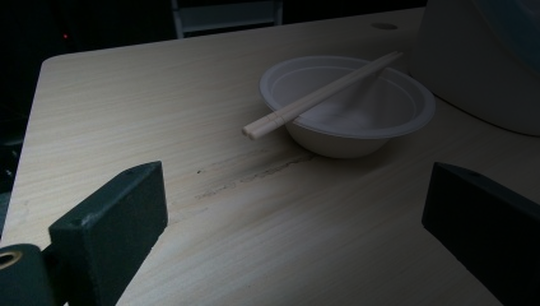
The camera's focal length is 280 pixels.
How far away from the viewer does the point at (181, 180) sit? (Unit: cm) 19.9 cm
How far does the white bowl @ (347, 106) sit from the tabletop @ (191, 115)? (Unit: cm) 15.0 cm
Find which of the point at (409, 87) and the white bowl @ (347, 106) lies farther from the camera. the white bowl @ (347, 106)
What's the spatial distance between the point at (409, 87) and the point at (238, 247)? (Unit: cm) 18.6 cm
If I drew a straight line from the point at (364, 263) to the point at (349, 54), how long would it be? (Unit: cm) 33.1 cm
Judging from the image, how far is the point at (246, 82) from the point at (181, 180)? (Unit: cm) 16.6 cm
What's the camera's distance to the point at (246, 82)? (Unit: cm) 32.5 cm
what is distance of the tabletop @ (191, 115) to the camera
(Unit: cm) 26.6 cm
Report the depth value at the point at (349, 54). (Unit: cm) 40.3 cm
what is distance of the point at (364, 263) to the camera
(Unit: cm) 15.2 cm
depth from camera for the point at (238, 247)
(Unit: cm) 15.9 cm
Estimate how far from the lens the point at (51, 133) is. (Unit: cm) 24.1 cm
